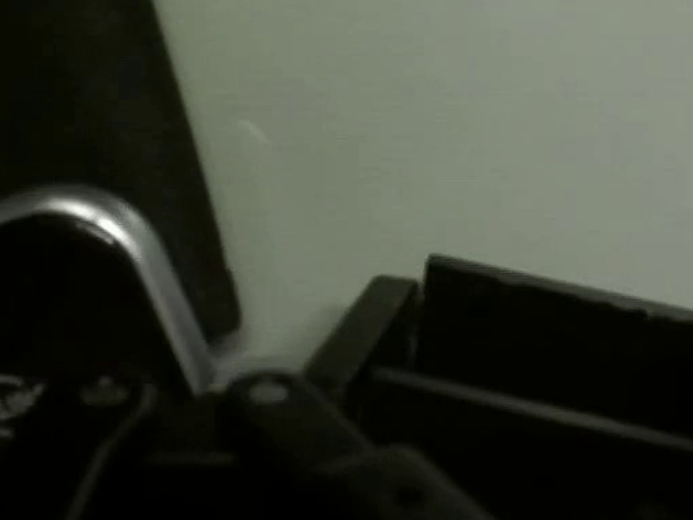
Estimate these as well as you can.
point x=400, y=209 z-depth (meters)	0.167
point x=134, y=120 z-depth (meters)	0.155
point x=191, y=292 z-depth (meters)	0.159
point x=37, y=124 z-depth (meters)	0.150
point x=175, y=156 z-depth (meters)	0.160
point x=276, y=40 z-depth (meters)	0.162
